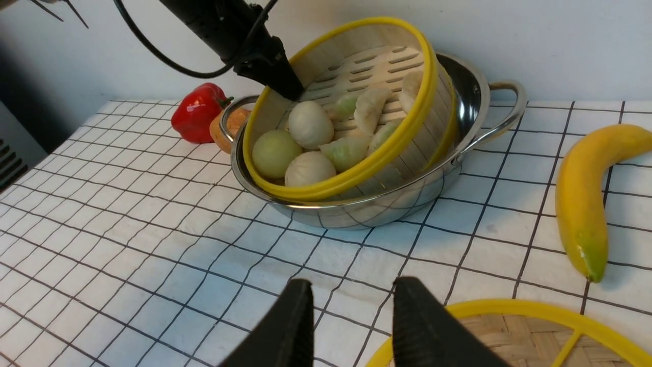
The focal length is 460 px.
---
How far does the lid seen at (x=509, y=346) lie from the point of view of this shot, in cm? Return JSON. {"answer_cm": 31.0}
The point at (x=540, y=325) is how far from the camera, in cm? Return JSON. {"answer_cm": 32.0}
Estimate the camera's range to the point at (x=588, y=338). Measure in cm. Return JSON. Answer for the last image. {"answer_cm": 30.7}
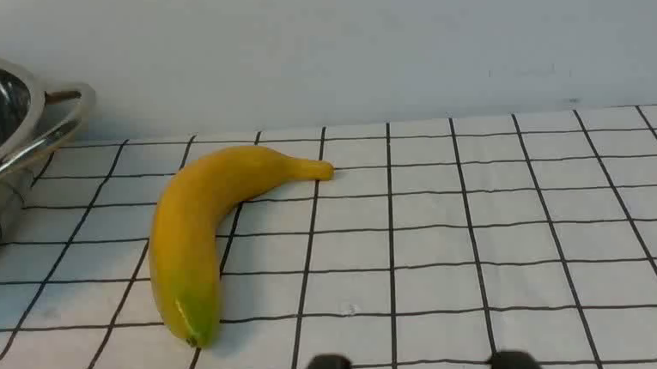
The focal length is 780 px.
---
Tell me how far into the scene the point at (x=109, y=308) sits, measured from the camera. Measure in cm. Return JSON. {"answer_cm": 41.3}
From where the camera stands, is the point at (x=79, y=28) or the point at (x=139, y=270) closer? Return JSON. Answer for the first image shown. {"answer": "point at (x=139, y=270)"}
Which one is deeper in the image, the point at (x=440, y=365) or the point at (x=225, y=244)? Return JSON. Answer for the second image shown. {"answer": "point at (x=225, y=244)"}
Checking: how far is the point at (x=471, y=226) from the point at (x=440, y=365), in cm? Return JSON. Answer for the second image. {"answer_cm": 11.7}
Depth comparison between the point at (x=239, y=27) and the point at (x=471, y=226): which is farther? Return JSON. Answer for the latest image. {"answer": "point at (x=239, y=27)"}
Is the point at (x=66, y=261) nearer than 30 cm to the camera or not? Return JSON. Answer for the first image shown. {"answer": false}
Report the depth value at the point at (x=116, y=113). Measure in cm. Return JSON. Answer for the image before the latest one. {"answer_cm": 91.7}
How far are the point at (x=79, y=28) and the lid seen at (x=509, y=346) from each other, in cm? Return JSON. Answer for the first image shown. {"answer_cm": 84.8}
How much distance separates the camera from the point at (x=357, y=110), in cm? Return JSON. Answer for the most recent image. {"answer_cm": 58.0}
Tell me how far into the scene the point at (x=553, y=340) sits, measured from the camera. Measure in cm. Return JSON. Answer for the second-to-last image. {"answer_cm": 30.9}
